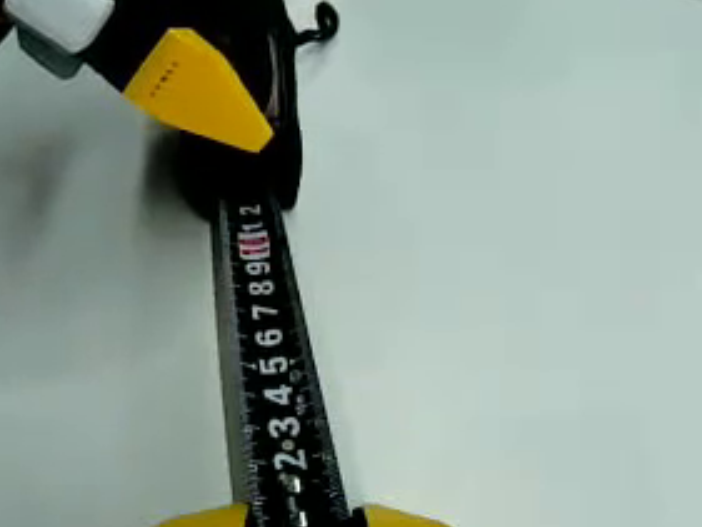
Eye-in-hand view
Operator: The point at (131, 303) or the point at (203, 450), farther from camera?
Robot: I'd go with the point at (131, 303).
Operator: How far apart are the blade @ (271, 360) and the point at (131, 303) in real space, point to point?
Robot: Around 6.6cm, point to point.
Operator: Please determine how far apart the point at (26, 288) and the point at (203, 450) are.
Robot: They're about 10.1cm apart.
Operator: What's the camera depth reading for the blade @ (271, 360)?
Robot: That's 14.3cm.
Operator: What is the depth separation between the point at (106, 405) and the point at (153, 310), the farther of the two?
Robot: Roughly 2.7cm farther from the camera.
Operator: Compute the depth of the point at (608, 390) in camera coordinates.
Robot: Depth: 16.0cm.
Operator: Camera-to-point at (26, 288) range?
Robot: Depth: 17.7cm.
